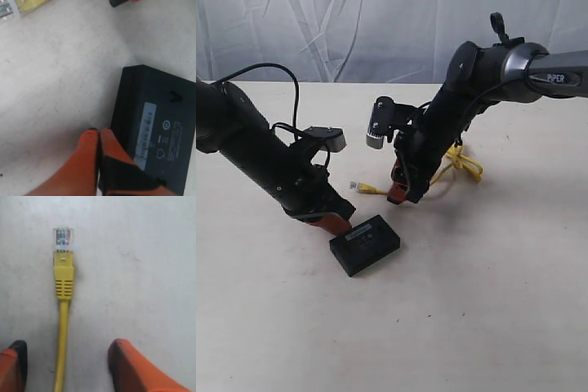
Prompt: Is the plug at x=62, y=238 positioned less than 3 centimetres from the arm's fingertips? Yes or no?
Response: no

